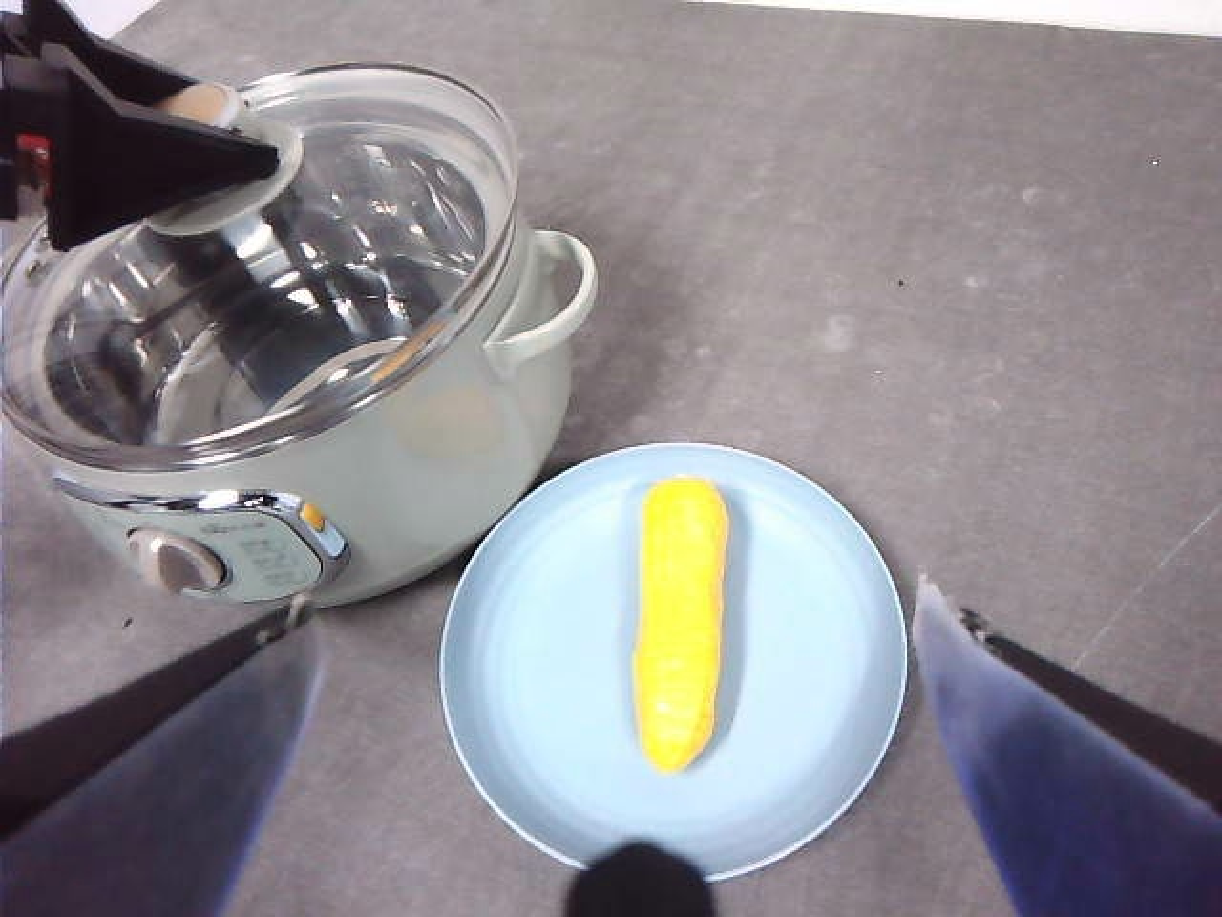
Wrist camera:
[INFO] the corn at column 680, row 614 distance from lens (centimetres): 36.0
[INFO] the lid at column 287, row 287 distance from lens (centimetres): 46.9
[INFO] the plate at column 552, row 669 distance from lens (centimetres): 38.8
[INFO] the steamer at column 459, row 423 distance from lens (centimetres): 36.0
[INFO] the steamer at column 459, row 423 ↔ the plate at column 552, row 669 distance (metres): 0.120
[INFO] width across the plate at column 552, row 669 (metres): 0.200
